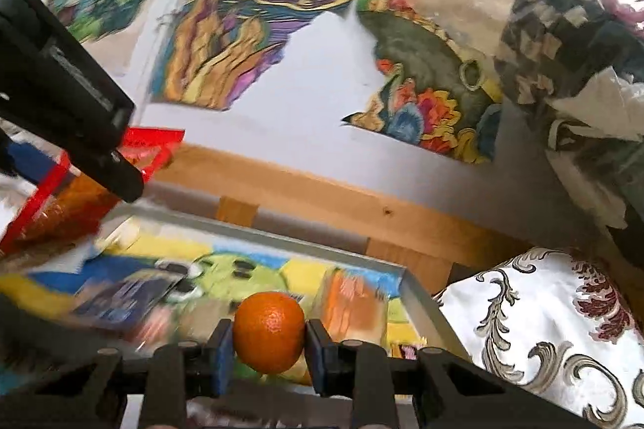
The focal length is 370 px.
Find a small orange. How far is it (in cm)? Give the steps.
Position in the image: (269, 321)
Edges: (268, 292), (268, 374)
Span in the image = 374 - 292 = 82 px
Actual span ~ 3.2 cm
Depth = focal length * actual span / span in the image = 370 * 3.2 / 82 = 14.4 cm
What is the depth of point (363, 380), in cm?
7.9
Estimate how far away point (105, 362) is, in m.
0.082
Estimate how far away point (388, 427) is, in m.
0.058
